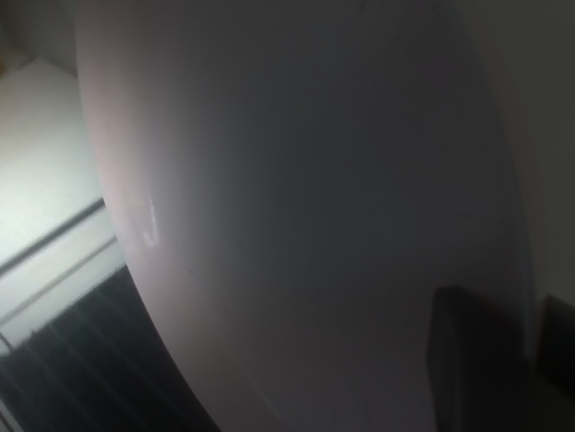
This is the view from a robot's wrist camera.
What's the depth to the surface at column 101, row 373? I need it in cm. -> Approximately 54.3 cm
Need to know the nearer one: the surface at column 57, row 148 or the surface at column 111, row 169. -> The surface at column 111, row 169
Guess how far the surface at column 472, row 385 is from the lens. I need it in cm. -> Approximately 7.6 cm
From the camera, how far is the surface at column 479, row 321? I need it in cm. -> Approximately 9.5 cm
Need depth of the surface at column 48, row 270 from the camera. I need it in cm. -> Approximately 66.5 cm
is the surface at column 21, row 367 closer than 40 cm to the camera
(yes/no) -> No
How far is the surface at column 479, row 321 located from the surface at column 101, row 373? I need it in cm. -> Approximately 51.3 cm
